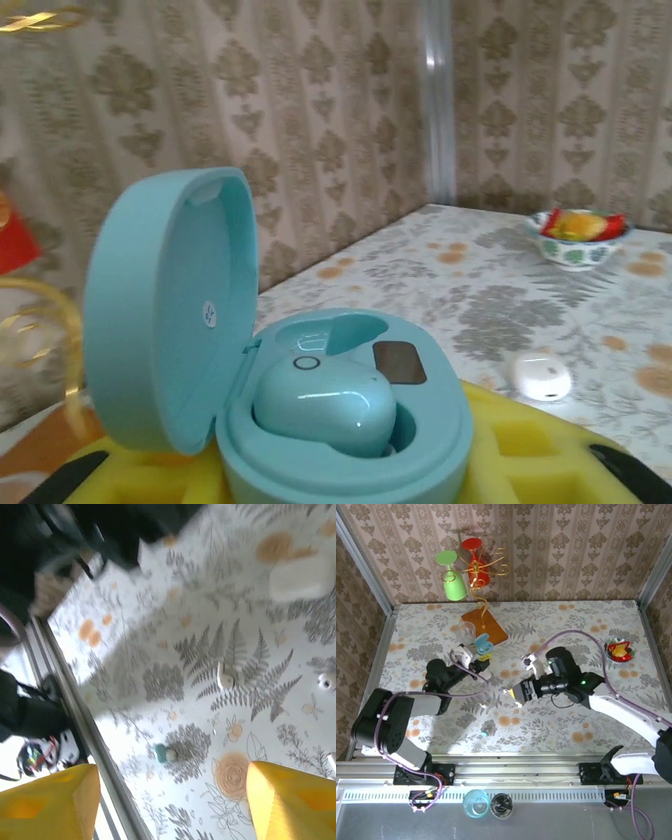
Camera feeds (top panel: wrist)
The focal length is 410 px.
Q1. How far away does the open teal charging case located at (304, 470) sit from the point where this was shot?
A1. The depth is 49 millimetres.

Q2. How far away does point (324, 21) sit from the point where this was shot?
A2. The depth is 599 millimetres.

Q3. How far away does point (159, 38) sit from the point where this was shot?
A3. The depth is 444 millimetres.

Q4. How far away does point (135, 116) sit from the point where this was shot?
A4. The depth is 442 millimetres.

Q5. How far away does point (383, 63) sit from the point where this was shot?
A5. The depth is 705 millimetres.

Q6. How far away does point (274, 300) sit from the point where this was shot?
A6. The depth is 559 millimetres.

